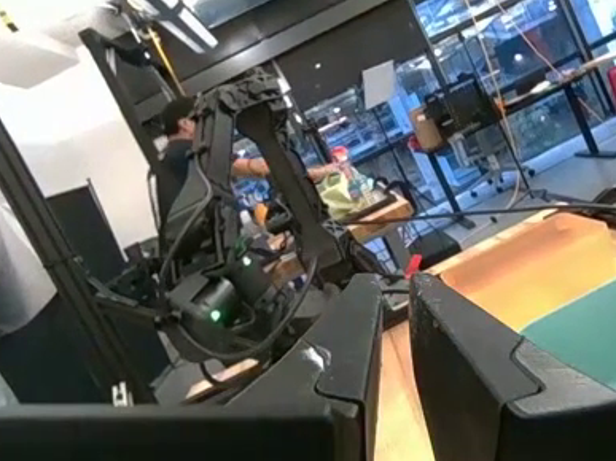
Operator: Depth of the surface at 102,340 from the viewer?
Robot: ~77.6 cm
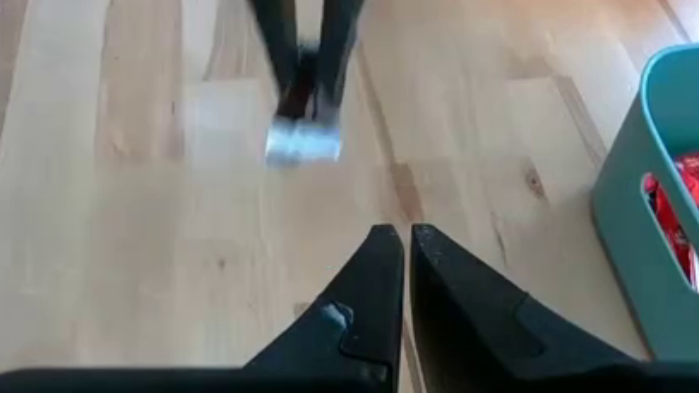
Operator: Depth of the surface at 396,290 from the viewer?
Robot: ~7.9 cm
